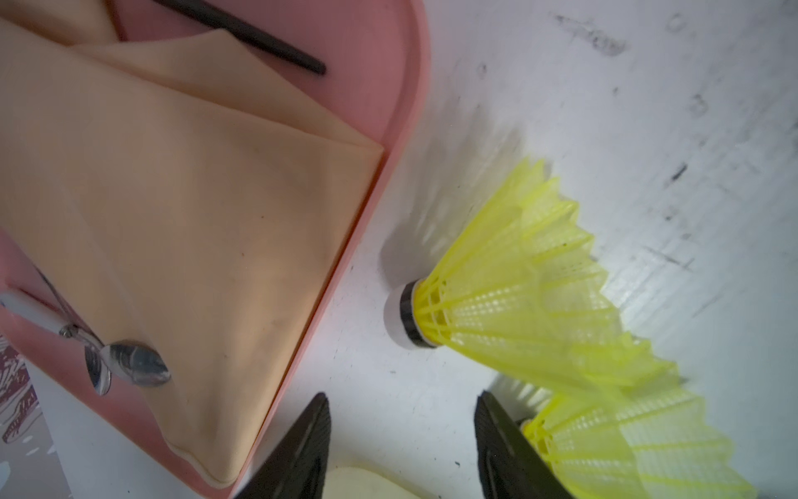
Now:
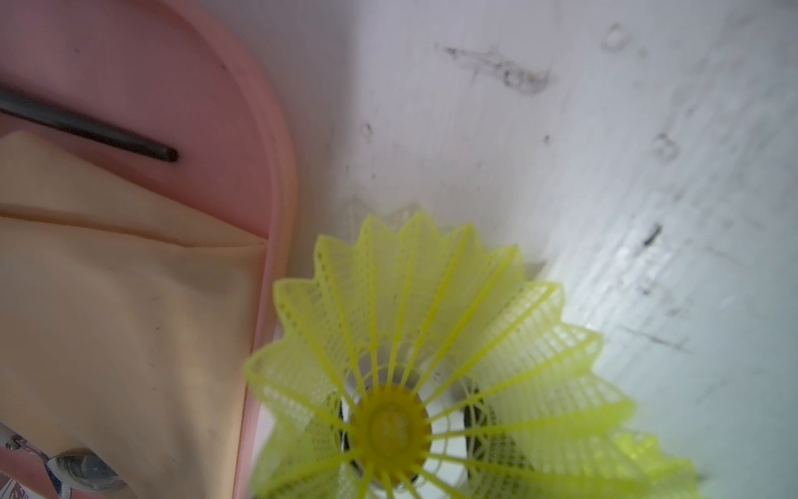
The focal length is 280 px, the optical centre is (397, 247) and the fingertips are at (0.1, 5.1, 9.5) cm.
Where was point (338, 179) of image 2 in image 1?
[449, 105]
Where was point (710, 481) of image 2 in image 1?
[691, 383]
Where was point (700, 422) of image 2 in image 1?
[692, 333]
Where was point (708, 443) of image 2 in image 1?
[695, 351]
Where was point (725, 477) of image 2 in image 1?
[704, 381]
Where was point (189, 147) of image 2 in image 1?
[335, 66]
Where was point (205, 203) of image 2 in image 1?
[339, 111]
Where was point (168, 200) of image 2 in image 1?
[316, 102]
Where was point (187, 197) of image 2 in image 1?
[326, 103]
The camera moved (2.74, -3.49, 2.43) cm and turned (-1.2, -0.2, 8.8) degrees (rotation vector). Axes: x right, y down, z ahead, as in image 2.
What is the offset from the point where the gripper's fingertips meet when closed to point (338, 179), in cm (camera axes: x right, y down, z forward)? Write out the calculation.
In image 1: (449, 105)
Lens distortion: small
With the camera's turn undone = (449, 105) rotated by (1.2, 0.2, -8.8) degrees = (428, 91)
Parallax in x = 428 - 338 = 90 px
Pixels from centre = 428 - 397 = 31 px
Depth = (focal length * move right - pixels from centre * move ahead) / parallax = (280 * 2.74 - 31 * 2.43) / 90 = (767.2 - 75.33) / 90 = 691.87 / 90 = 7.7 cm
Right of the camera = (x - centre x) * depth / focal length = (338 - 397) * 7.7 / 280 = -1.6 cm
Down from the camera = (y - centre y) * depth / focal length = (179 - 247) * 7.7 / 280 = -1.9 cm
From the fingertips = (right, down, depth) - fingertips = (-1.6, -1.9, 7.7) - (0.1, 5.1, 9.5) = (-1.7, -7.0, -1.8) cm
Would the fingertips close on that exact spot? no
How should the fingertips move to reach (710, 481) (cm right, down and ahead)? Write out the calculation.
In image 1: (691, 383)
Lens distortion: small
With the camera's turn undone = (691, 383) rotated by (1.2, 0.2, -8.8) degrees = (707, 330)
Parallax in y = 330 - 481 = -151 px
Pixels from centre = 330 - 247 = 83 px
Depth = (focal length * move down - pixels from centre * move ahead) / parallax = (280 * (-3.49) - 83 * 2.43) / (-151) = (-977.2 - 201.69) / (-151) = -1178.89 / (-151) = 7.8 cm
Right of the camera ≈ 8.7 cm
Down from the camera ≈ 6.1 cm
From the fingertips = (right, down, depth) - fingertips = (8.7, 6.1, 7.8) - (0.1, 5.1, 9.5) = (8.6, 1.0, -1.7) cm
Would the fingertips close on that exact spot? no
